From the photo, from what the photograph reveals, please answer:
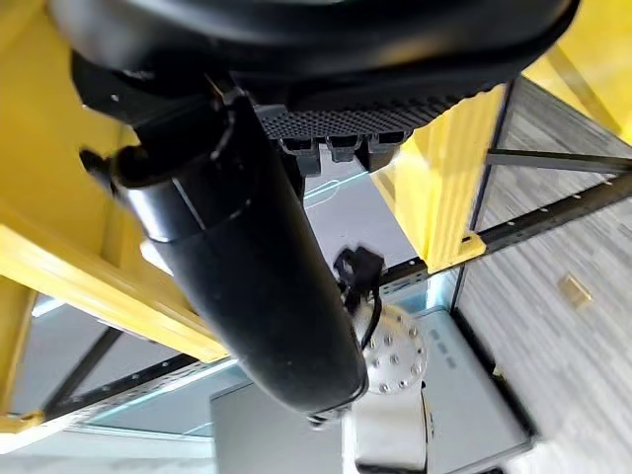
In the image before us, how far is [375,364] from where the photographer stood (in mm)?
224

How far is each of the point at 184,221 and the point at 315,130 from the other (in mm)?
42

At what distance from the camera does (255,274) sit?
62 mm

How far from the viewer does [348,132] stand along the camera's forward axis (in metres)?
0.08

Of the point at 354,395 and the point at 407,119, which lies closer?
the point at 407,119

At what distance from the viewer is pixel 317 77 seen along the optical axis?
2.06 inches

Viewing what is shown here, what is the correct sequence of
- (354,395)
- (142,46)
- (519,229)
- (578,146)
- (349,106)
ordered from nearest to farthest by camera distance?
(142,46), (349,106), (354,395), (519,229), (578,146)

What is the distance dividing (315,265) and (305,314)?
0.040 feet

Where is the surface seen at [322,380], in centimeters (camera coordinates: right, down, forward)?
(0.2, 3.9, 8.6)

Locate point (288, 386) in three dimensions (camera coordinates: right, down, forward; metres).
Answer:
(-0.008, 0.040, 0.084)

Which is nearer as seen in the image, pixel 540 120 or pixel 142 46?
pixel 142 46

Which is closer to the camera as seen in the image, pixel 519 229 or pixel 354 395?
pixel 354 395

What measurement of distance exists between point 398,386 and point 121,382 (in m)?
0.60

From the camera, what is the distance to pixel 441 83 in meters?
0.06

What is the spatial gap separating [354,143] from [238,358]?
0.07 meters

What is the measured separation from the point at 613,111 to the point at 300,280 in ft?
2.66

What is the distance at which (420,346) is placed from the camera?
24.3cm

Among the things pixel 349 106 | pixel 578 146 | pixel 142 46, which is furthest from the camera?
pixel 578 146

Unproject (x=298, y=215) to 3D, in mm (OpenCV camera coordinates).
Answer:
(-4, -7, 68)

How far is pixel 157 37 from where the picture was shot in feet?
0.14

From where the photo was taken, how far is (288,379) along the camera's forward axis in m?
0.08

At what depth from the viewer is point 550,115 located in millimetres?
1038
